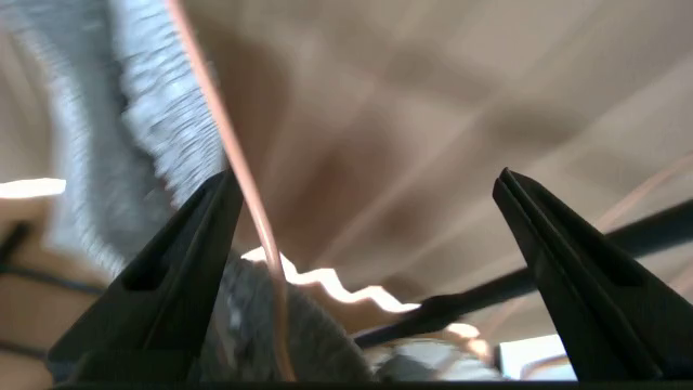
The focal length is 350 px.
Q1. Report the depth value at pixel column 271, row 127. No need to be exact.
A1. Its depth is about 24 in.

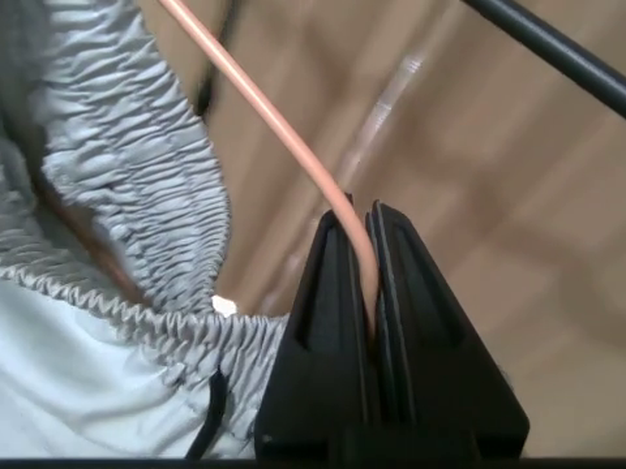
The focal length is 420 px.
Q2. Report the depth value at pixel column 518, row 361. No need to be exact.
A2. Its depth is about 30 in.

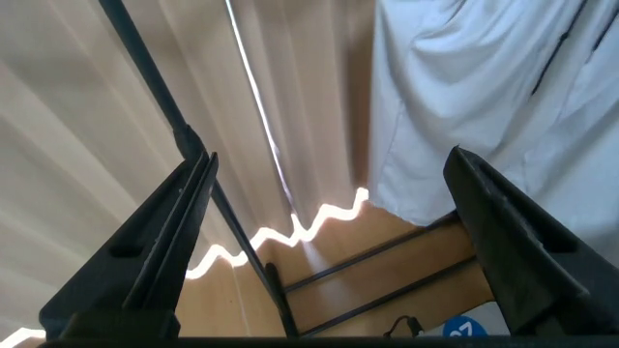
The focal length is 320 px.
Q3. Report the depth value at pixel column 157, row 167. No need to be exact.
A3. Its depth is about 32 in.

